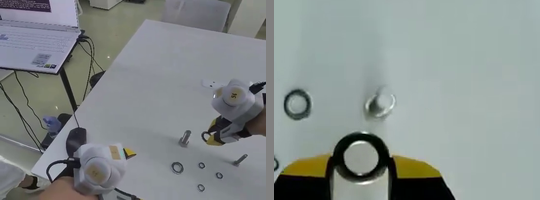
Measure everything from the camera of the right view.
From the viewpoint of this photo, point column 358, row 151 is 0.22 meters away.
Taking depth into account, point column 319, row 90 and the large washer at pixel column 360, row 155 are 0.09 meters apart.
The actual distance between point column 519, row 47 and point column 372, row 151 is close to 0.29 meters.
The large washer at pixel column 360, row 155 appears at a camera distance of 0.22 meters.
